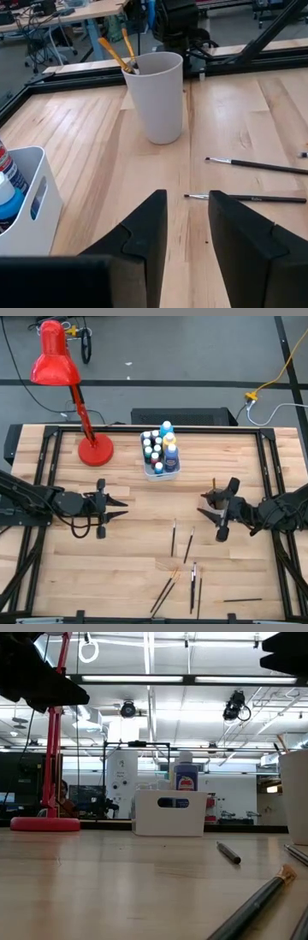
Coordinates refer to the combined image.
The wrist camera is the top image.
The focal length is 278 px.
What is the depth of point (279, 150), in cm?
39.1
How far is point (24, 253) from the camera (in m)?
0.264
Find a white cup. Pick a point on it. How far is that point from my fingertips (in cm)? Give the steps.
Where the fingertips would meet: pixel (189, 205), depth ≈ 11.0 cm
White cup: pixel (157, 94), depth ≈ 36.5 cm
Forward = object depth - fingertip depth = 36.5 - 11.0 = 25.5 cm
Right of the fingertips ≈ -1.8 cm
Down from the fingertips ≈ -10.1 cm
Total distance = √(forward² + right² + down²) = √(25.5² + (-1.8)² + (-10.1)²) = 27.5 cm
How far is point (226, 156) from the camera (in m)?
0.395
